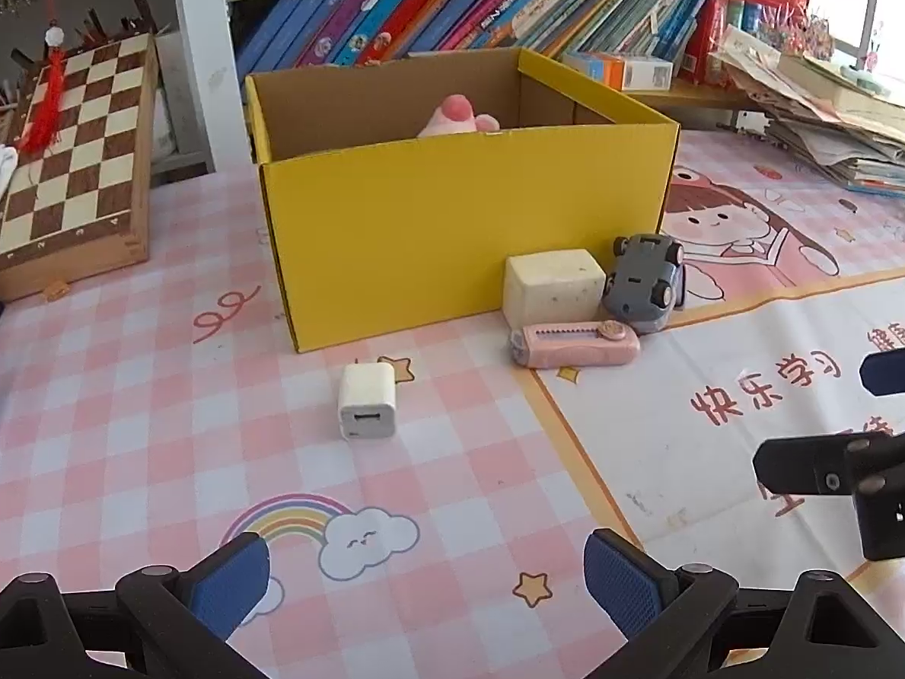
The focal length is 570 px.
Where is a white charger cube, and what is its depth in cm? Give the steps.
Location: (367, 402)
Edges: (366, 362), (366, 438)
Span in the image = 438 − 362 = 76 px
Actual span ≈ 3.7 cm
Distance = focal length × actual span / span in the image = 570 × 3.7 / 76 = 27.8 cm
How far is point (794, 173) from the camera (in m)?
0.550
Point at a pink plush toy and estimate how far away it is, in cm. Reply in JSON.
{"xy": [458, 114], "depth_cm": 38.3}
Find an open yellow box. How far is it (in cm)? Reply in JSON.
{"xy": [466, 242], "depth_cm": 30.2}
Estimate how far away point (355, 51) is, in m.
0.544
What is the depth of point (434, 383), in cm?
30.5
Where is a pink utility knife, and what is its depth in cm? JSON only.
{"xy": [576, 345], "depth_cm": 30.3}
